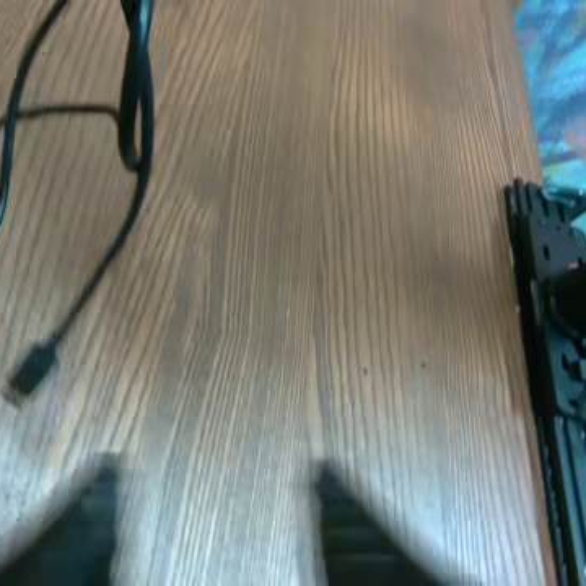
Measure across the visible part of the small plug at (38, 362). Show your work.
True span ≈ 4.5 cm
Edge pixels: (8, 399), (56, 342)
Apparent span = √((56 − 8)² + (399 − 342)²) = 75 px
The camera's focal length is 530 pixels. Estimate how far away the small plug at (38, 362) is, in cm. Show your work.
Distance from the camera = focal length × true span / apparent span = 530 × 4.5 / 75 = 31.8 cm
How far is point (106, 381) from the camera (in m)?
0.343
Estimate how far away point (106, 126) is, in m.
0.430
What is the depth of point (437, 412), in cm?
40.9
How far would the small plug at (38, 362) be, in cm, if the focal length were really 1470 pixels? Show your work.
Distance from the camera = focal length × true span / apparent span = 1470 × 4.5 / 75 = 88.2 cm
